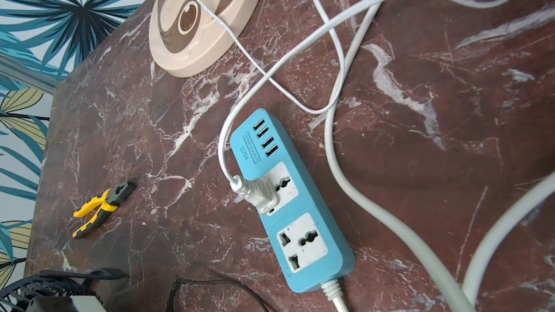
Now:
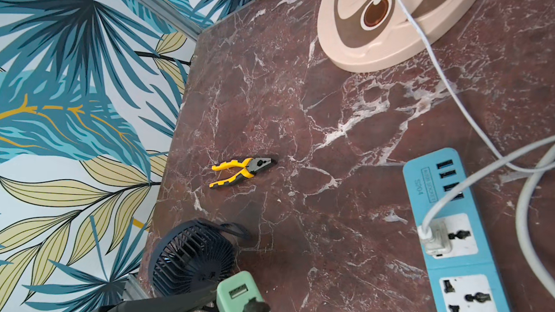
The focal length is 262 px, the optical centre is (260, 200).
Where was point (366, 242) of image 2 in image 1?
[224, 232]
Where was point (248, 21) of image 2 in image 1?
[98, 61]
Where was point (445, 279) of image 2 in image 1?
[281, 232]
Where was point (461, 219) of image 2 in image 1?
[281, 168]
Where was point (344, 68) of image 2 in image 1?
[179, 75]
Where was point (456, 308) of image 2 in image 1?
[295, 258]
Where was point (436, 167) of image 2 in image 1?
[253, 129]
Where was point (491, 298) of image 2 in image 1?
[317, 232]
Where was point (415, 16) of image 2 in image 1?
[217, 13]
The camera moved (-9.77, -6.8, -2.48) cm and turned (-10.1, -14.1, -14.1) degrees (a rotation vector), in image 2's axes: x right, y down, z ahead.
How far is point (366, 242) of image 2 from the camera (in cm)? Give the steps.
In image 1: (224, 232)
Lens distortion: small
With the camera's turn undone = (224, 232) rotated by (10.1, 14.1, 14.1) degrees = (287, 184)
Disparity in x = 287 - 366 = -79 px
Pixels from centre = 287 - 260 = 27 px
Depth = (focal length · move right - pixels from centre · move ahead) / disparity = (262 · (-9.77) - 27 · (-2.48)) / (-79) = (-2559.74 - (-66.96)) / (-79) = -2492.78 / (-79) = 31.6 cm
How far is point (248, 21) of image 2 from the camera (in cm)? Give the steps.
In image 1: (98, 61)
Lens distortion: small, but non-square pixels can throw off triangulation
Depth by eye ≈ 59.8 cm
